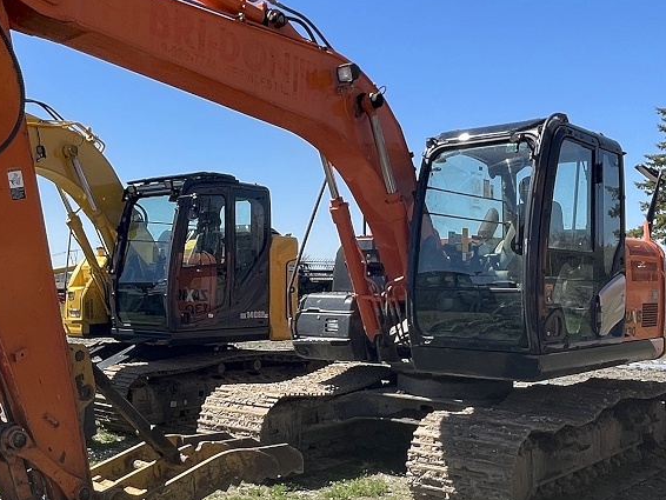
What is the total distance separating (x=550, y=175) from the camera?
250 inches

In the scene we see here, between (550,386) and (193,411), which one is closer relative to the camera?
(550,386)

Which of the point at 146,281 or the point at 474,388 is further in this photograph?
the point at 146,281

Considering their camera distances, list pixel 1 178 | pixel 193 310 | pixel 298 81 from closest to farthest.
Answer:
pixel 1 178
pixel 298 81
pixel 193 310

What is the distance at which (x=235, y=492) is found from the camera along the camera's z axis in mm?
6833

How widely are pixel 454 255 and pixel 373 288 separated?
127 cm

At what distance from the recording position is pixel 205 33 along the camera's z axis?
5.17 meters

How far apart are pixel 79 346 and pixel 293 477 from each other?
135 inches

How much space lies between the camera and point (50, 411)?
424 centimetres

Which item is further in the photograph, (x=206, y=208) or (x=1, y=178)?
(x=206, y=208)

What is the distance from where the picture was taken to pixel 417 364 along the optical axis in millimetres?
6788

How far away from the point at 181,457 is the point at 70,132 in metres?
5.75

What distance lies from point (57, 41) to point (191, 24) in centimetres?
86

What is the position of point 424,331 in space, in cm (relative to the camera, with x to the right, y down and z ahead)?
(71, 65, 672)

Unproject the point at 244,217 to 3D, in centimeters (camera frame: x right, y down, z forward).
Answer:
(-105, -39, 967)

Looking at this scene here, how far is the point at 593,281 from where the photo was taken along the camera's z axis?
22.9 feet

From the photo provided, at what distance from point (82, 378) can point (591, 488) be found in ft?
15.7

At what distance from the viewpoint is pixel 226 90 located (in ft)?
18.0

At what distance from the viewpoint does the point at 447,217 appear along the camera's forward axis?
6.66 metres

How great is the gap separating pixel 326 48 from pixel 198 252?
3.61 meters

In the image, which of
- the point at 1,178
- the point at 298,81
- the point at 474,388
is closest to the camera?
the point at 1,178

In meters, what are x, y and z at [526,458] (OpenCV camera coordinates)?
(1.37, 1.50, 6.13)

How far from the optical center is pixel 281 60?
19.2 feet
